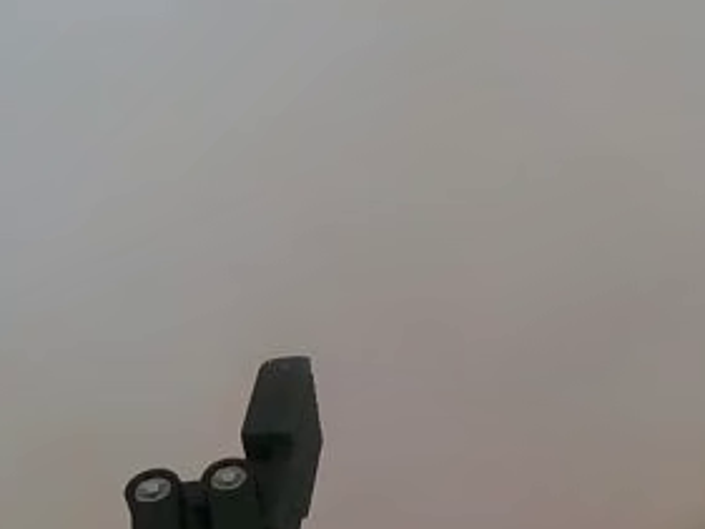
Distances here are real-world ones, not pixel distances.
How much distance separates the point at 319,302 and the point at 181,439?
0.08m

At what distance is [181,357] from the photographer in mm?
413

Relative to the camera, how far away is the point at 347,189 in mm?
415

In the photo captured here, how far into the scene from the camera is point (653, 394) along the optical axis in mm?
475

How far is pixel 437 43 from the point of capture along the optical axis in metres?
0.41

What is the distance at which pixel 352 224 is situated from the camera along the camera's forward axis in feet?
1.37

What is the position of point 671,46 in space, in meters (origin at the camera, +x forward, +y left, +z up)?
(0.438, -0.144, 0.099)

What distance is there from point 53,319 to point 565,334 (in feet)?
0.72

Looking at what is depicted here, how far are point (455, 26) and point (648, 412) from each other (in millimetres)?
211

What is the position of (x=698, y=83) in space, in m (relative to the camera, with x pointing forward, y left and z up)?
(0.446, -0.160, 0.084)

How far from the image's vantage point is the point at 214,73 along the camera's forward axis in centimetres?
39.3

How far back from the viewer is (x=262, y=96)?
1.309 ft

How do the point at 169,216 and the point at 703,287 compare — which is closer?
the point at 169,216

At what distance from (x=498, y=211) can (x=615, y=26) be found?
97mm

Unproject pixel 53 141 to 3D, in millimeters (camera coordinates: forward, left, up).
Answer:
(385, 108, 44)

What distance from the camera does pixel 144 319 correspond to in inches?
16.00

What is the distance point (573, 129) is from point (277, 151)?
13.1 centimetres

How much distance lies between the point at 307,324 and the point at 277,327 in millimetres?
13

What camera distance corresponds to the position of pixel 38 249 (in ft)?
1.28
